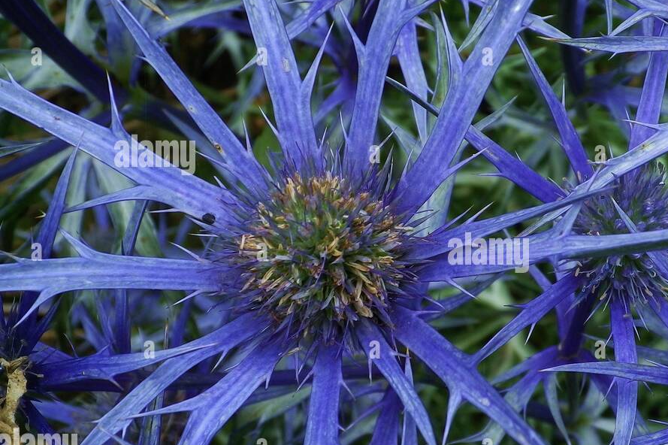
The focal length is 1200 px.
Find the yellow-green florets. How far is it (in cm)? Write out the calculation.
Position in the image: (321, 256)
Endpoints: (231, 261), (406, 251)
Size in pixels = √((406 - 231)² + (261 - 251)²) = 175 px
Physical size ≈ 2.3 cm
Depth = focal length · physical size / size in pixels = 1200 · 2.3 / 175 = 15.8 cm
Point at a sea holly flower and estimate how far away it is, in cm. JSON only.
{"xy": [629, 259], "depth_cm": 17.3}
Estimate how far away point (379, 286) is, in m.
0.16
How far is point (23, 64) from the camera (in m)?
0.21
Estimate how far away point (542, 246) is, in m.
0.14
